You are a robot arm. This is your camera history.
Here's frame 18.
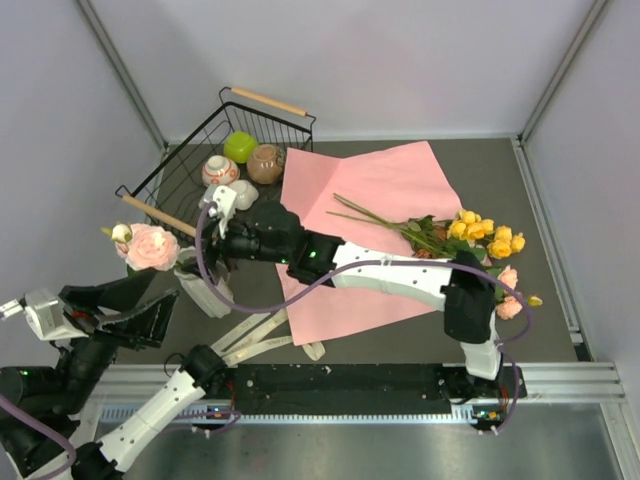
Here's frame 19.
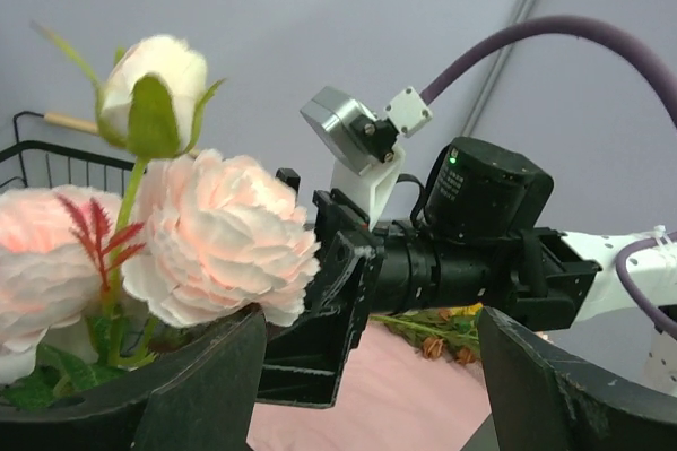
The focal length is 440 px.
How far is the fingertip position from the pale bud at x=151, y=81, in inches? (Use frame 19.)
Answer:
3.7
